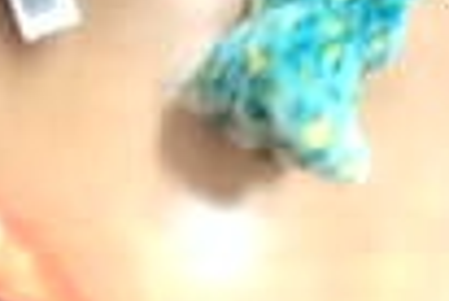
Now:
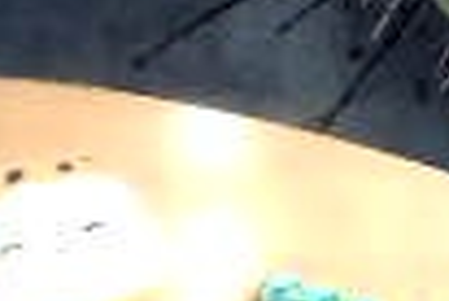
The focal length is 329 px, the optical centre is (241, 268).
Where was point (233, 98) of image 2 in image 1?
hidden
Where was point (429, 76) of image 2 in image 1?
hidden
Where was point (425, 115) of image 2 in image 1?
hidden
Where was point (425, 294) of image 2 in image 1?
out of view
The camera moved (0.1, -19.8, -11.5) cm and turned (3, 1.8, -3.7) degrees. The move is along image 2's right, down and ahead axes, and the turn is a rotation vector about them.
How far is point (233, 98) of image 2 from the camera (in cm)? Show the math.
In image 1: hidden, so can't triangulate
Depth ≈ 105.8 cm
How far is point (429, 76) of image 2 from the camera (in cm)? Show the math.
In image 1: hidden, so can't triangulate
Depth ≈ 166.7 cm
